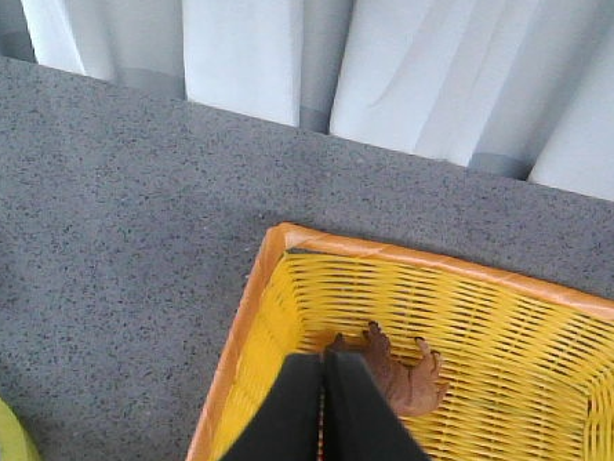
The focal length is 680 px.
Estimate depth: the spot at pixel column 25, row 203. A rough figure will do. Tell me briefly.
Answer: The range from the camera to the spot at pixel column 25, row 203 is 53 cm.
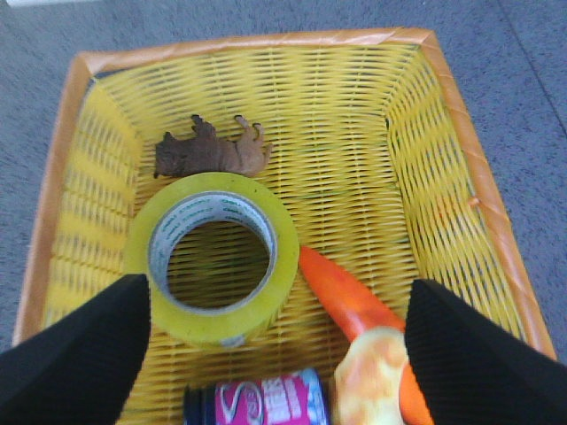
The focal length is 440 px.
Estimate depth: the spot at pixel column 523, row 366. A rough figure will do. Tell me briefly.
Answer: The range from the camera to the spot at pixel column 523, row 366 is 7 cm.
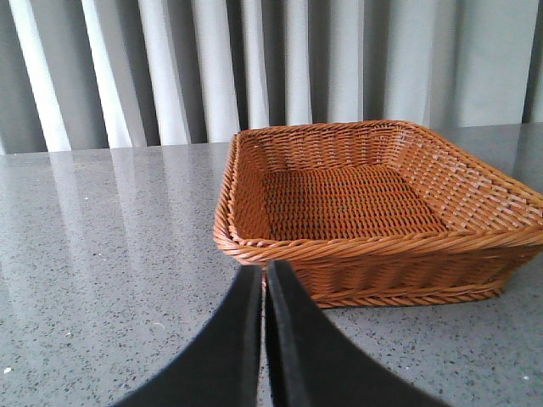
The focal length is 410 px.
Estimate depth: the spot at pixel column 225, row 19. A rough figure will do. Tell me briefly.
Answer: The range from the camera to the spot at pixel column 225, row 19 is 71 cm.
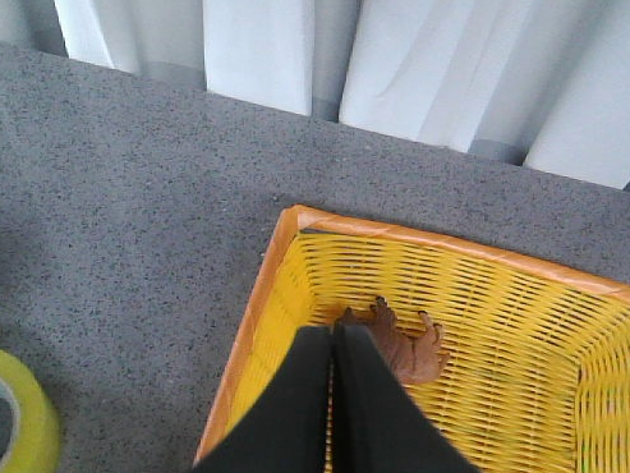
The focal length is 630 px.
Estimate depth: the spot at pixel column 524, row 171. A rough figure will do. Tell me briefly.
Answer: The range from the camera to the spot at pixel column 524, row 171 is 59 cm.
